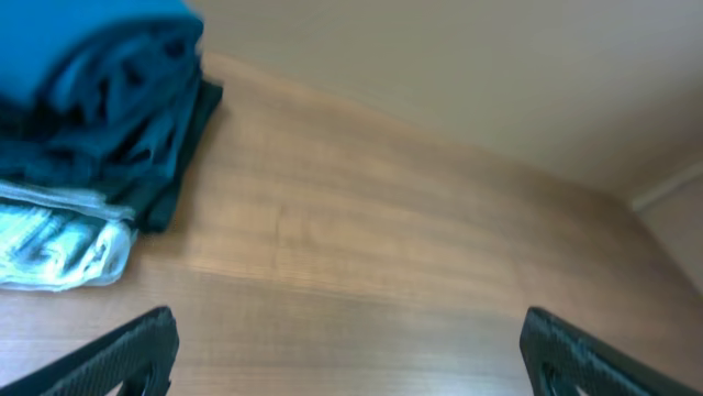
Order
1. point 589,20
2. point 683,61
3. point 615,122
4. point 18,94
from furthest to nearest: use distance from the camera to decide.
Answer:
point 615,122, point 683,61, point 589,20, point 18,94

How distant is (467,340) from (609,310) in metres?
0.332

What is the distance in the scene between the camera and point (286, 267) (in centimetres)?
36.8

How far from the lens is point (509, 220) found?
2.025 feet

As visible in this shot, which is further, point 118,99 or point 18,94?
point 118,99

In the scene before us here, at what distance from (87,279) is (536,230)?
648mm

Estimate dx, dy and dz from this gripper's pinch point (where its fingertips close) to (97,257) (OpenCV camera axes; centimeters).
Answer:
(-19.3, 1.1, 17.4)

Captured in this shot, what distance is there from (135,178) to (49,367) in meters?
0.270

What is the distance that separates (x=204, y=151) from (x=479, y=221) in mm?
421

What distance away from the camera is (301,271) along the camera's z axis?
37.3 centimetres

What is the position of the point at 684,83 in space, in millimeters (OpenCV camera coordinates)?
(615, -215, 653)

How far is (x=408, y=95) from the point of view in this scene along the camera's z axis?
25.32 inches

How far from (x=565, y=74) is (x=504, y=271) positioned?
374mm

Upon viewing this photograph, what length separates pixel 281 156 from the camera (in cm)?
47.1

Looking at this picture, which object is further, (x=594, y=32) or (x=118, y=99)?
(x=594, y=32)

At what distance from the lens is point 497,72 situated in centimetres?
61.5

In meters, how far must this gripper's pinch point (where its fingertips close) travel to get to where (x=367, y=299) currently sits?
0.301

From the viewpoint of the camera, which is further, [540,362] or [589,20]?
[589,20]

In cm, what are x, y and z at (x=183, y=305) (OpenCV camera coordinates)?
(-14.3, 9.0, 30.2)

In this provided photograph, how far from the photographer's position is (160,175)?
305 millimetres

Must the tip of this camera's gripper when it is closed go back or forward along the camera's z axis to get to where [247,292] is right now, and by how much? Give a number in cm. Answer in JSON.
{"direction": "forward", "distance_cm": 23.8}

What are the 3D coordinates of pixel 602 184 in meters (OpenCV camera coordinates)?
(0.617, -0.037, 0.870)

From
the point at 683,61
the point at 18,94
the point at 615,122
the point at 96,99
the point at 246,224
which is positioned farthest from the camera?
the point at 615,122

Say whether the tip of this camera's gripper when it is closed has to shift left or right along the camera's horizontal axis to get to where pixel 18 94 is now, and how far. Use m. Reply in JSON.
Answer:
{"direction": "left", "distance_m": 0.206}

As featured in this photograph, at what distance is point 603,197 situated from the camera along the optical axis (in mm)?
887

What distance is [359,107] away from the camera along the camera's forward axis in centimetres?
64.2

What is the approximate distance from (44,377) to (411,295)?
1.262ft
